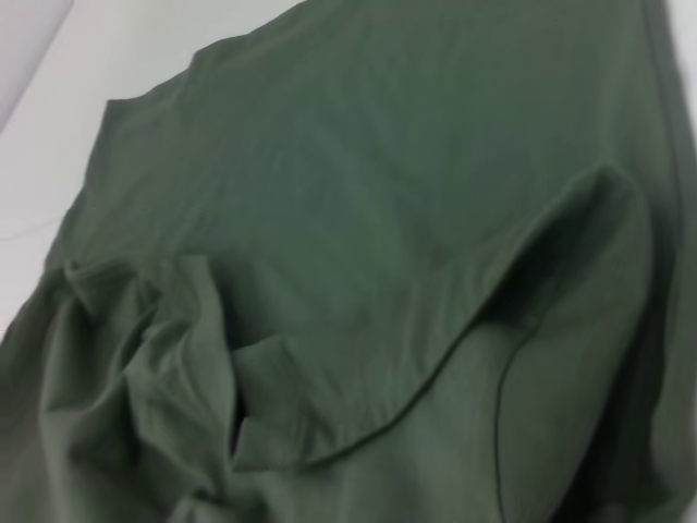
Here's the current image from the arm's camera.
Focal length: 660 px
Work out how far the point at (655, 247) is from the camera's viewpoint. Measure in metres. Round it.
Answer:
0.25
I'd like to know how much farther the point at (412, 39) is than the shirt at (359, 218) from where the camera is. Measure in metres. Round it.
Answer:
0.06
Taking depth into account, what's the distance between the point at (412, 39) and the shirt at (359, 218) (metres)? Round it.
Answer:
0.14
